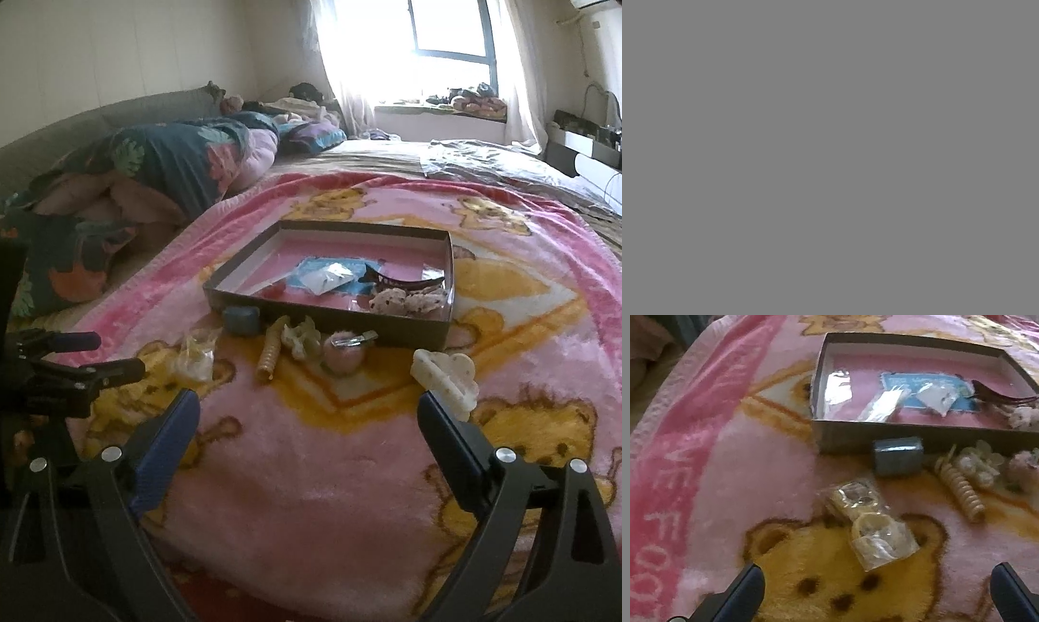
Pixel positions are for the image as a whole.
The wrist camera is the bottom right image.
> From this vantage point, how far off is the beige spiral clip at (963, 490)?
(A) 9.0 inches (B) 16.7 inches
(A) 9.0 inches
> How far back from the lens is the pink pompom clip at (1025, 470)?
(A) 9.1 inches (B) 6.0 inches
(A) 9.1 inches
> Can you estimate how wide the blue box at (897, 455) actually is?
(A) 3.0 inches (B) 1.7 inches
(B) 1.7 inches
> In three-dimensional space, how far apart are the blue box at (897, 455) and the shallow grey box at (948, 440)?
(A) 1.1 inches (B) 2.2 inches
(B) 2.2 inches
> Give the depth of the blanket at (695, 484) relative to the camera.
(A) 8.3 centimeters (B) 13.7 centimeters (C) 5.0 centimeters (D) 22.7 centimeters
(D) 22.7 centimeters
